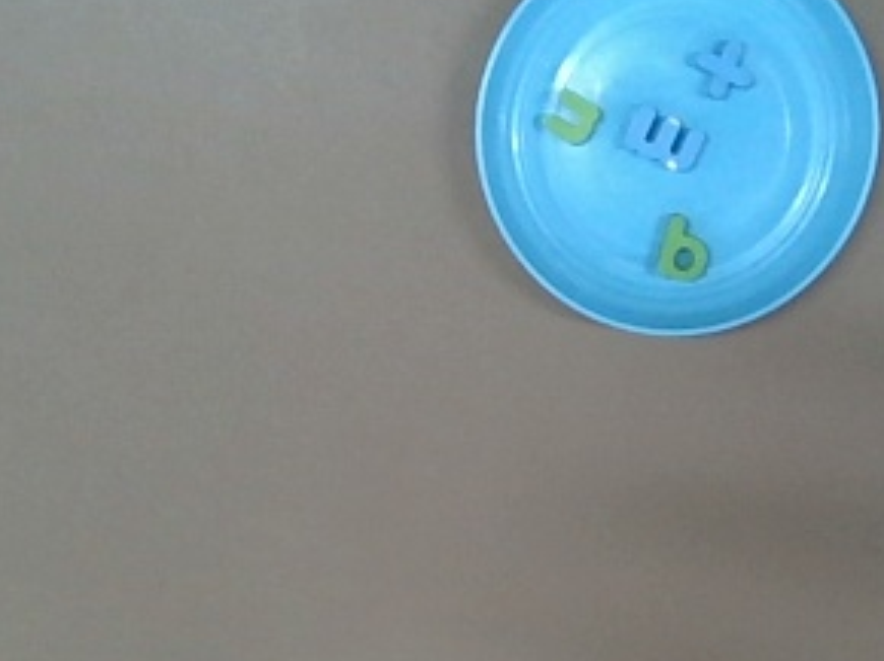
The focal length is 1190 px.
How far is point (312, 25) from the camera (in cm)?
59.9
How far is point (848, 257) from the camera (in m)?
0.624
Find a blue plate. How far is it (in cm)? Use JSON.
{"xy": [791, 199], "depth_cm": 60.9}
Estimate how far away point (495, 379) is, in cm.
63.9
